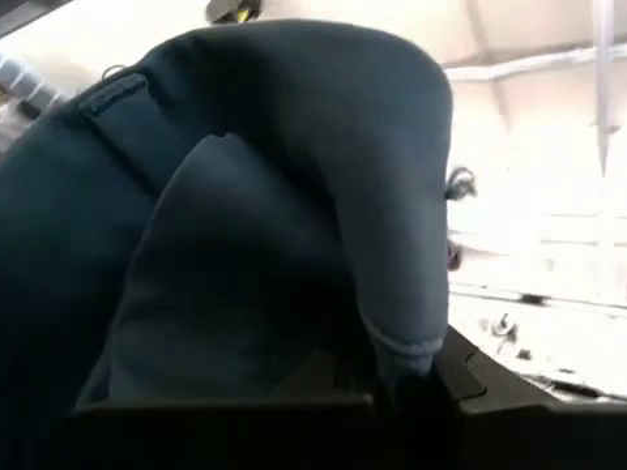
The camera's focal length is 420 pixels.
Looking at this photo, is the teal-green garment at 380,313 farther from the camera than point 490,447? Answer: Yes
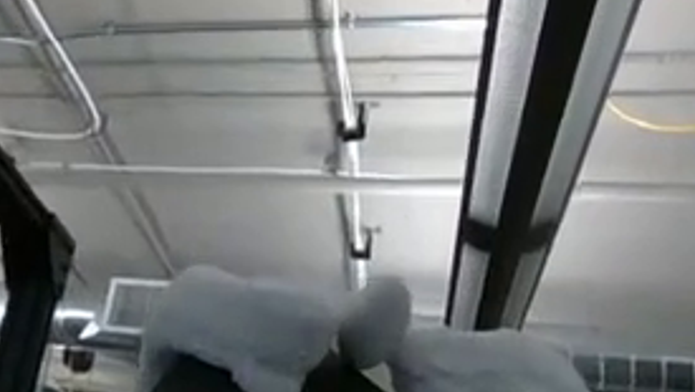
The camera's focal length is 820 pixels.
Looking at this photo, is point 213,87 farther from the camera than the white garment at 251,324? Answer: Yes
